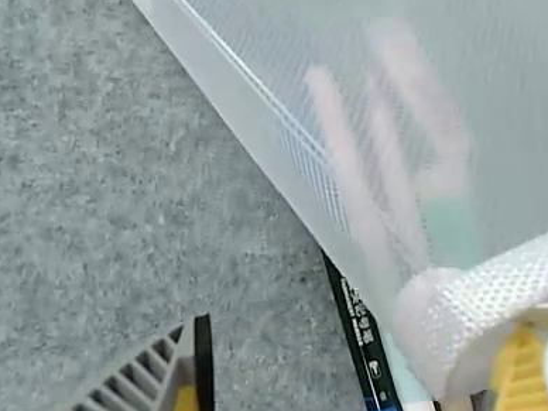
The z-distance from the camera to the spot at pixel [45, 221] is 23.1cm.
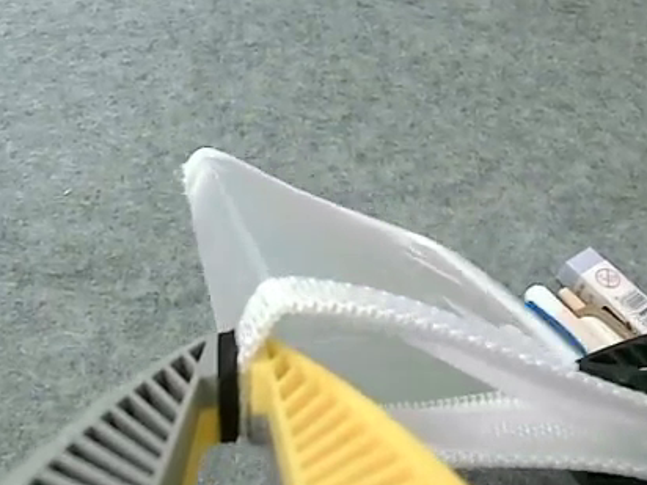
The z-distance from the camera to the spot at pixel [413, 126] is 37.7cm.
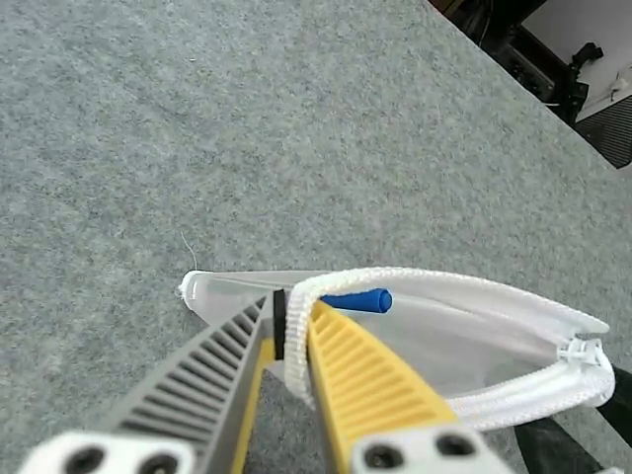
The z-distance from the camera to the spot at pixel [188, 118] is 33.7cm.
